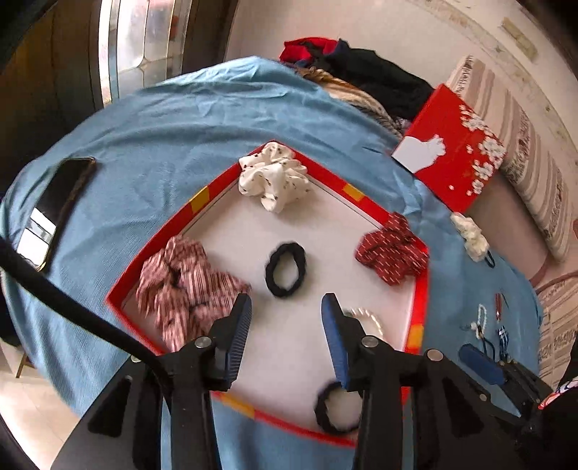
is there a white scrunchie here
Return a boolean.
true
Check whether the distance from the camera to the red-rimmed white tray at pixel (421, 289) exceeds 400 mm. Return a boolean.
false
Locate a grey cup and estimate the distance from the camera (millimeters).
There isn't a grey cup in this view.
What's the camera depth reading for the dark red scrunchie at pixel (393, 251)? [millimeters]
That's 228 mm.
